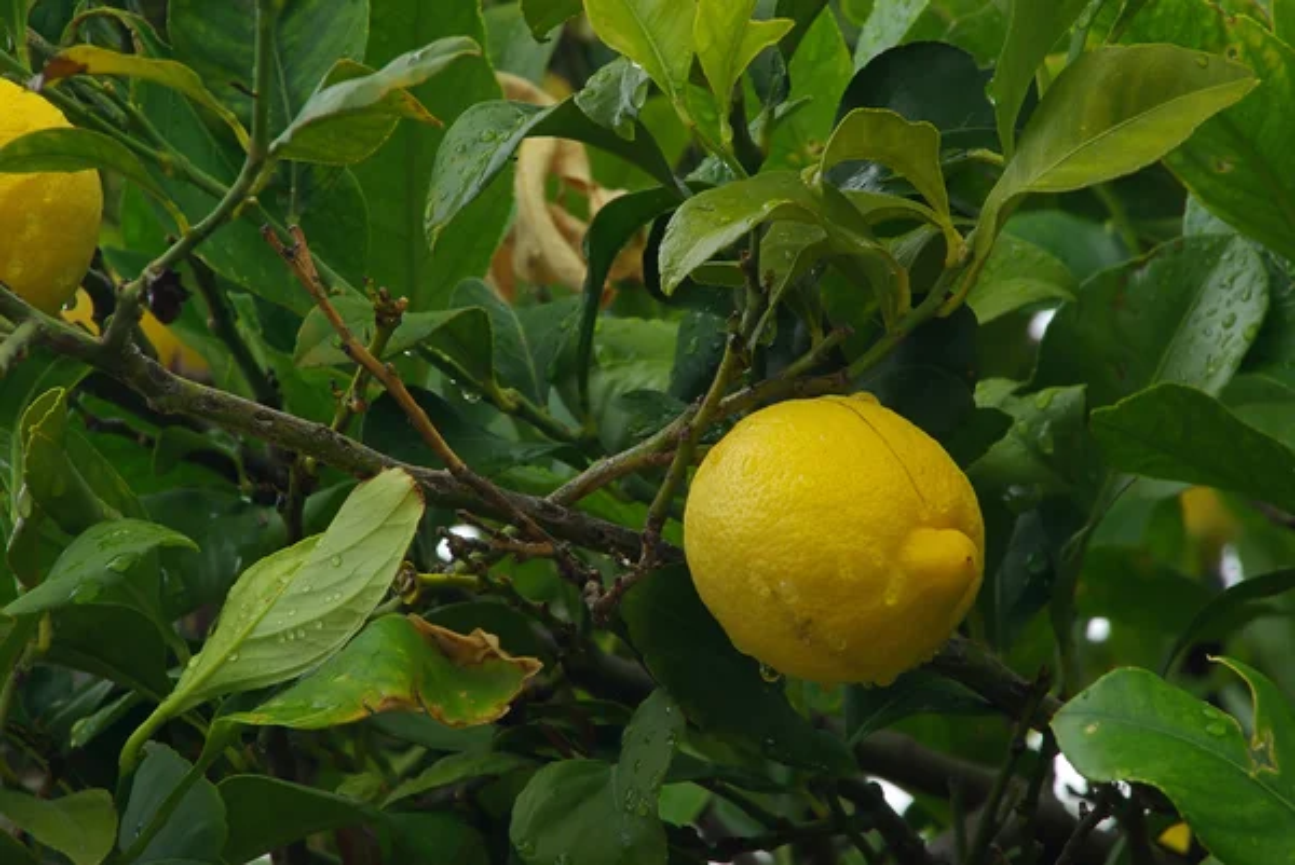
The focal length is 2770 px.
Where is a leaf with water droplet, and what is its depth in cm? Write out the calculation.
Pixel: (273, 596)
Endpoints: (156, 717), (419, 492)
Apparent size = sqrt((419 - 156)^2 + (717 - 492)^2) = 346 px
Real size: about 7.9 cm
Distance from the camera = focal length * real size / apparent size = 2770 * 7.9 / 346 = 63.2 cm
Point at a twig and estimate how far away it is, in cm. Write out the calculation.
Pixel: (409, 400)
Endpoints: (262, 231), (573, 581)
Apparent size = sqrt((573 - 262)^2 + (581 - 231)^2) = 468 px
Real size: about 11.3 cm
Distance from the camera = focal length * real size / apparent size = 2770 * 11.3 / 468 = 66.9 cm
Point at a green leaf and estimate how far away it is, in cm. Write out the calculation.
Pixel: (402, 680)
Endpoints: (227, 717), (538, 663)
Apparent size = sqrt((538 - 227)^2 + (717 - 663)^2) = 316 px
Real size: about 7.3 cm
Distance from the camera = focal length * real size / apparent size = 2770 * 7.3 / 316 = 64.0 cm
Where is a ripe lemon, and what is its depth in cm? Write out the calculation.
Pixel: (834, 540)
Endpoints: (700, 467), (965, 611)
Apparent size = sqrt((965 - 700)^2 + (611 - 467)^2) = 302 px
Real size: about 6.9 cm
Distance from the camera = focal length * real size / apparent size = 2770 * 6.9 / 302 = 63.3 cm
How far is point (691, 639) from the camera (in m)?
0.710
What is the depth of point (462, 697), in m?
0.651
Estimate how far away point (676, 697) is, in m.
0.707
